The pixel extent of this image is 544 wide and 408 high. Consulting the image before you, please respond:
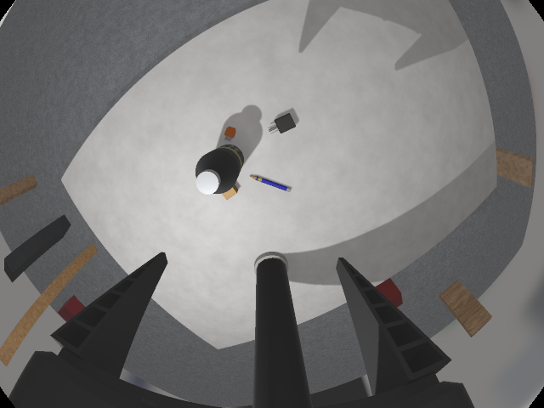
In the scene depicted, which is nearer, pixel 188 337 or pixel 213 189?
pixel 213 189

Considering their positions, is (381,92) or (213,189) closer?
(213,189)

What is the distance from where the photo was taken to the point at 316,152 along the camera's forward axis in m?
0.428

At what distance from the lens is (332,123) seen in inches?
15.98

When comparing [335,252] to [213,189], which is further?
[335,252]

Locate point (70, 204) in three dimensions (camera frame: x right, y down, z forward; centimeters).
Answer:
(-178.6, 0.4, 117.3)

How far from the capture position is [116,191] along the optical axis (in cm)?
42.6

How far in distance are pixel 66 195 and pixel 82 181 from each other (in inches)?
57.45

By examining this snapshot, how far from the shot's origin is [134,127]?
37.5 cm

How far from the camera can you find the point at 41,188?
1077 millimetres

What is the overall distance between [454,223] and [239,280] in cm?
77.6

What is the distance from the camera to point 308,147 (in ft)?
1.388

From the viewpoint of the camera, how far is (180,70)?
34.2 cm

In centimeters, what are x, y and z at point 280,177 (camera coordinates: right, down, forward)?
(1.8, -5.9, 44.3)

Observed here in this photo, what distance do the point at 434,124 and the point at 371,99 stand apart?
22.5 centimetres

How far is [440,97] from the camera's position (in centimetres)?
37.9

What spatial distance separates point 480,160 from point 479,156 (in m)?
0.016

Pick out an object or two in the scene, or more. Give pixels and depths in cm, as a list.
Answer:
- bottle [221, 167]: 27.2 cm
- plug [229, 133]: 39.4 cm
- cube [230, 192]: 42.0 cm
- pencil [271, 183]: 43.7 cm
- charger [283, 123]: 37.5 cm
